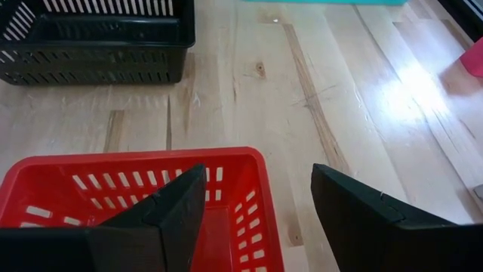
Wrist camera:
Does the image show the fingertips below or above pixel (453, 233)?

above

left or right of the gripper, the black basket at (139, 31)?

left

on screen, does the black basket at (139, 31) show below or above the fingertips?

above

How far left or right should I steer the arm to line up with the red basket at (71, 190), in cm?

9.6 centimeters to the left

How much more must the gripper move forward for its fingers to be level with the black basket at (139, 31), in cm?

16.3 centimeters

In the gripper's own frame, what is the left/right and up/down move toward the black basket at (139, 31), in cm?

10.8 centimeters to the left, then 6.7 centimeters up

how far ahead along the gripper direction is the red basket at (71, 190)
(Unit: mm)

10 millimeters

